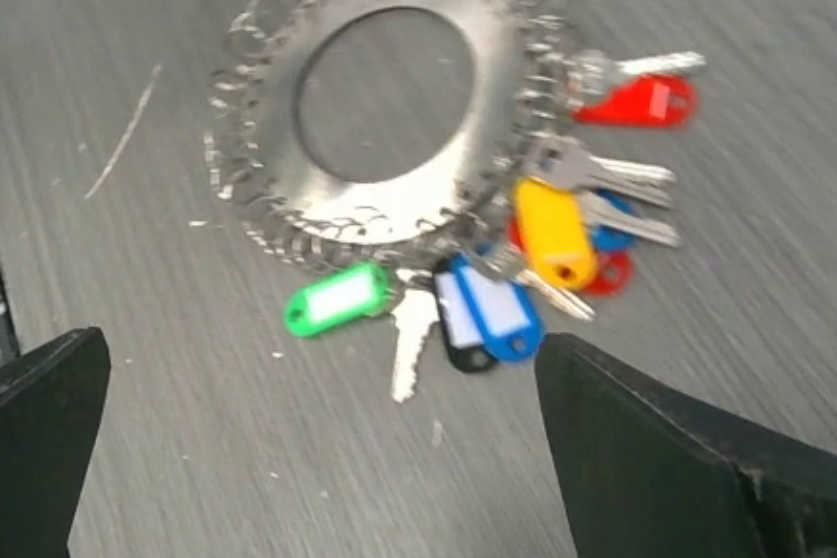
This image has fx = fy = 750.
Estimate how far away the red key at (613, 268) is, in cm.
28.1
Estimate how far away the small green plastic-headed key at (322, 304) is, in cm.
33.1
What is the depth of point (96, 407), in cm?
14.5
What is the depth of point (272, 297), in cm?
32.9
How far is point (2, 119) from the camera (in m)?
0.43
